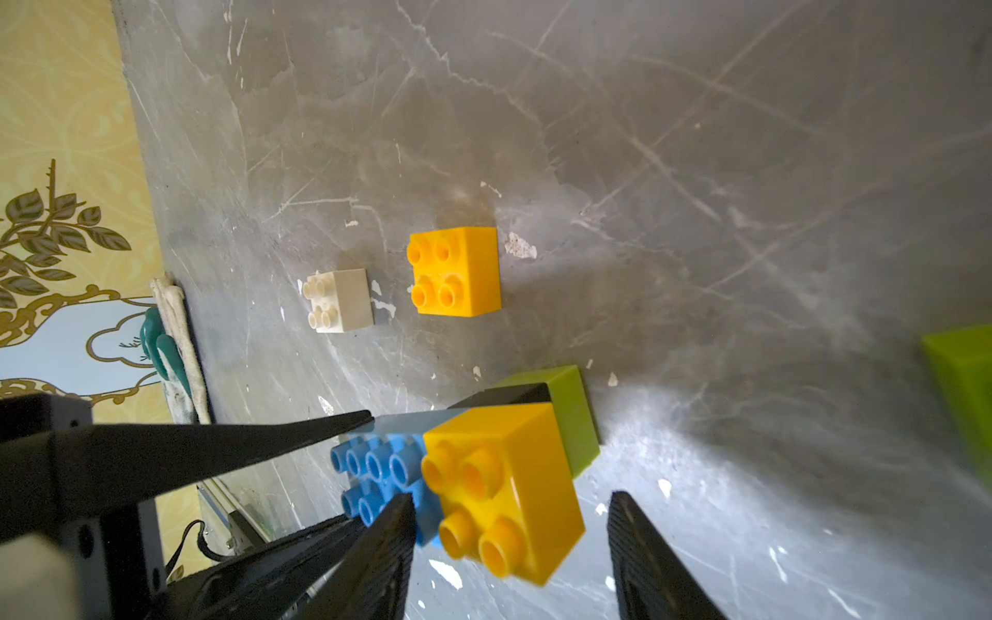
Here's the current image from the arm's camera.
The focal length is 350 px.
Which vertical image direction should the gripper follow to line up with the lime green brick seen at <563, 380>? up
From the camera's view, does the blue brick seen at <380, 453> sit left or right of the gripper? left
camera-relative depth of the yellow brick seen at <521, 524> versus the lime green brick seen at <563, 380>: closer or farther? closer
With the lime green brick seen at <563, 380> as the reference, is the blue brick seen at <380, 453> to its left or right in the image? left
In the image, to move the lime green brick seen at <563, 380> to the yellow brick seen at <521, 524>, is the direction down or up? down
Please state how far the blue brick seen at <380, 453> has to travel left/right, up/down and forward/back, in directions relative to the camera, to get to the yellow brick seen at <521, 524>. right by 1.5 in / down by 0.1 in / back by 1.1 in
